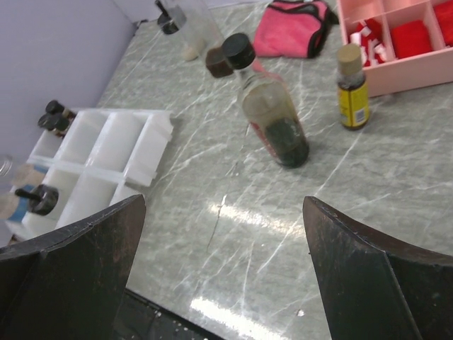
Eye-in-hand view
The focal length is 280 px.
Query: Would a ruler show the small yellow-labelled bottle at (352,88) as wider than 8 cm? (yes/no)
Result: no
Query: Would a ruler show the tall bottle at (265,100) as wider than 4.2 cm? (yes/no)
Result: yes
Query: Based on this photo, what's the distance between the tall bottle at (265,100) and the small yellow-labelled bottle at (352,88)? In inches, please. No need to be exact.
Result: 5 in
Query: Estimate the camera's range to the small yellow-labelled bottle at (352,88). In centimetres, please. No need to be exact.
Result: 37 cm from the camera.
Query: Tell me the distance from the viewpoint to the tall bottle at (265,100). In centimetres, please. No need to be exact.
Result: It's about 33 cm away.
